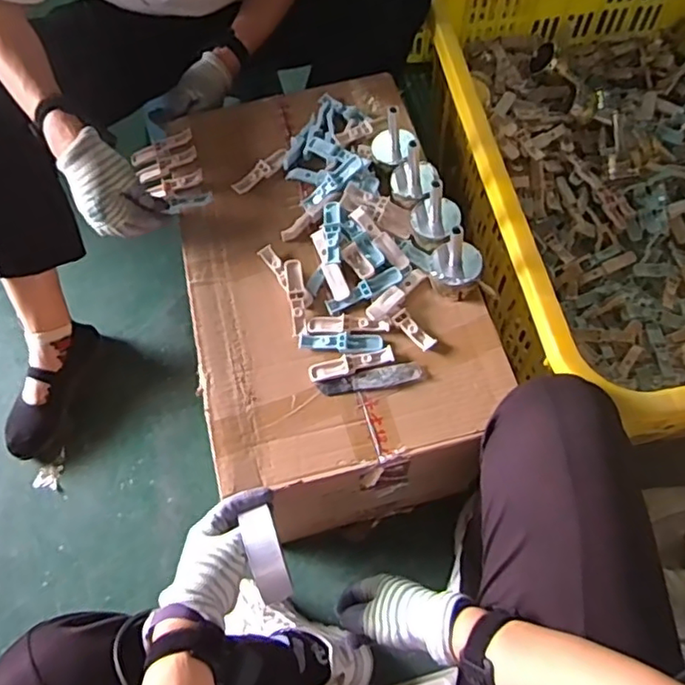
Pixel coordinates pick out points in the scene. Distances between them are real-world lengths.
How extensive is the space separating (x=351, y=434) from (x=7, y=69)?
1.977 ft

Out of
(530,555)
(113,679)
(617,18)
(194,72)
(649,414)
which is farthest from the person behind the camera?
(617,18)

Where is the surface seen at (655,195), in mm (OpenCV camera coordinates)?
(518, -243, 988)

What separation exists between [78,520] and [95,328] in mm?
324

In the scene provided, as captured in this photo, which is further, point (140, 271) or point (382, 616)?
point (140, 271)

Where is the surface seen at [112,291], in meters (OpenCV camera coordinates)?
(-0.431, -0.095, 1.119)

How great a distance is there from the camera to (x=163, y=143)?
82.8 cm

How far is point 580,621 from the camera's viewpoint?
514 mm

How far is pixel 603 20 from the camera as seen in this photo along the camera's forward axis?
109.5 centimetres

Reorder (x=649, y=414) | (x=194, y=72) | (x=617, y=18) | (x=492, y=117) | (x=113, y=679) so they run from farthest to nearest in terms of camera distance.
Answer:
(x=617, y=18) > (x=492, y=117) > (x=194, y=72) > (x=649, y=414) > (x=113, y=679)

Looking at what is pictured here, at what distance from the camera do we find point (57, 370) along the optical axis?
0.958 metres

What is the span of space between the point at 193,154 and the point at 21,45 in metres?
0.234

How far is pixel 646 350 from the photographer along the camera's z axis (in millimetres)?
932

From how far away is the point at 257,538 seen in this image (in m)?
0.573

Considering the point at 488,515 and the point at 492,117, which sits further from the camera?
the point at 492,117

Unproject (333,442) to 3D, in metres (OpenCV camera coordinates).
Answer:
(-0.009, 0.111, 0.663)

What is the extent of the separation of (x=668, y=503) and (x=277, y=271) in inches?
29.29

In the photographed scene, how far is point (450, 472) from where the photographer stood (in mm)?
854

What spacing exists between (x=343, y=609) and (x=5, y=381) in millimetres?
728

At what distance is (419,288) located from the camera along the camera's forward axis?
0.734 metres

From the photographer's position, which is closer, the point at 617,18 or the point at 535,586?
the point at 535,586

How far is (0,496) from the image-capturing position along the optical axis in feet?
3.098

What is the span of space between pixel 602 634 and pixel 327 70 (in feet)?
2.875
